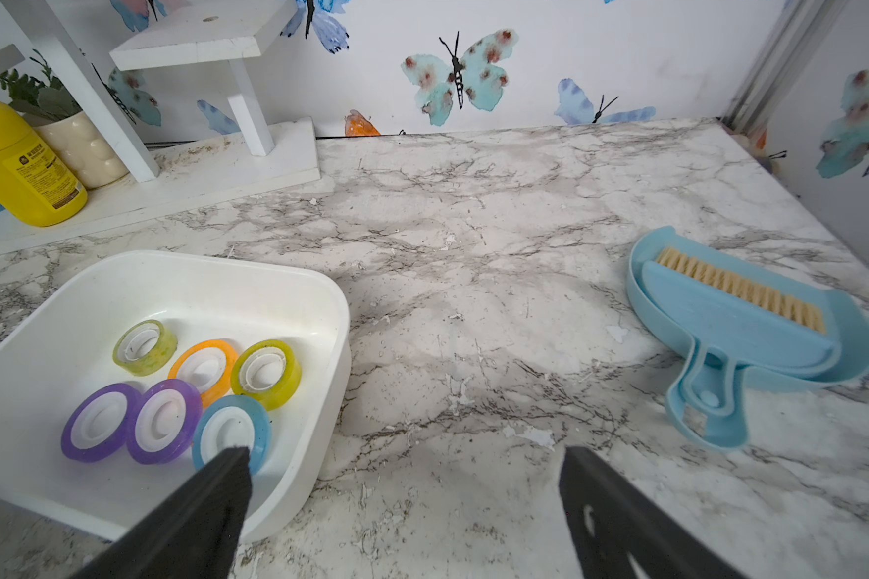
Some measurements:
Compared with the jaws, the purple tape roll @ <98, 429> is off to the left.
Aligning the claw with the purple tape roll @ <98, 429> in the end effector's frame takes 23.1 centimeters to the left and 12.2 centimeters down.
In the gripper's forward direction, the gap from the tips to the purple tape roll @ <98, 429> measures 11.6 centimeters.
